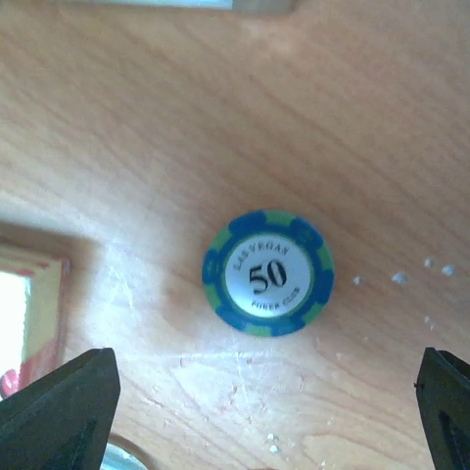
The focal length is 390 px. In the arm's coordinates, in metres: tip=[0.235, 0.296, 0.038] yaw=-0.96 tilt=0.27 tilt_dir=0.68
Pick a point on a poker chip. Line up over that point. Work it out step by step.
Poker chip: at (268, 269)
Where the gripper would land: (270, 329)
Offset right in the image ≈ 0.000 m
Offset up in the image ≈ 0.019 m
Image right, in the arm's axes = (cos(yaw), sin(yaw)) = (cos(-0.96), sin(-0.96)) = (0.574, -0.819)
Image up, in the arm's axes = (-sin(yaw), cos(yaw)) = (0.819, 0.574)
Move = offset right · image right + offset up · image up = 0.000 · (0.574, -0.819) + 0.019 · (0.819, 0.574) = (0.016, 0.011) m
Goal = tip + move = (0.235, 0.296) + (0.016, 0.011) = (0.251, 0.307) m
Length of the move = √(0.016² + 0.011²) = 0.019 m
Lined up to begin with (within 0.02 m)? 0.019 < 0.02, so yes
